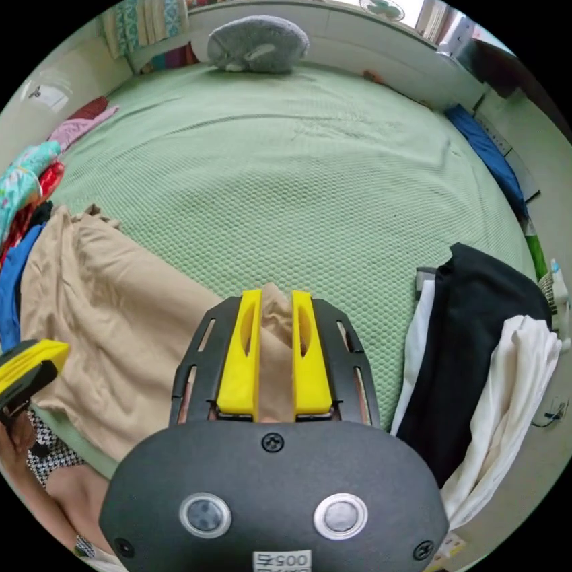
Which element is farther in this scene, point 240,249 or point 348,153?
point 348,153

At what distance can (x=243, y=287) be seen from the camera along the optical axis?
194 millimetres

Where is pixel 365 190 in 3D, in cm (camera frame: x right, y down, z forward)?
(11.8, -14.3, 24.9)

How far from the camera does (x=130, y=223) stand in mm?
203

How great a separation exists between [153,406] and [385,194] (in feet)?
1.361

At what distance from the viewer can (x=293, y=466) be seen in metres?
0.035

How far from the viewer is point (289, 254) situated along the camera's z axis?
0.208 metres

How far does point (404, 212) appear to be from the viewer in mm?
243

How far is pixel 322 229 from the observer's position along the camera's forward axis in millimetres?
222

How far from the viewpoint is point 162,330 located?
6.33 inches

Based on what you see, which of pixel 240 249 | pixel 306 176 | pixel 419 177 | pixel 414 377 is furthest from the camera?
pixel 419 177

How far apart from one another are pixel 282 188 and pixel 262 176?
1.36 inches

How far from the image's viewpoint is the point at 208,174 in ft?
0.771

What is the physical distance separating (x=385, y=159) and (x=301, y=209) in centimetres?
22.4

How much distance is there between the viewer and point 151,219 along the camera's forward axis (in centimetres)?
20.7

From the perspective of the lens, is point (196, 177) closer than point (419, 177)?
Yes

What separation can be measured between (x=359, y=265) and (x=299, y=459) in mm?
204

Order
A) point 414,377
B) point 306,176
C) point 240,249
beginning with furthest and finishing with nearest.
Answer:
point 306,176 > point 240,249 > point 414,377

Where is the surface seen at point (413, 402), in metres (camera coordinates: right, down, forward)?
(0.124, 0.109, 0.134)

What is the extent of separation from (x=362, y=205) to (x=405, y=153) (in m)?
0.246

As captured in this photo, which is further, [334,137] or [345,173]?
[334,137]

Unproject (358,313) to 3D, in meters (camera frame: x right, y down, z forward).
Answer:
(0.079, 0.028, 0.193)

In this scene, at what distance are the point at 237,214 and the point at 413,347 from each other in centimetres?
25.2
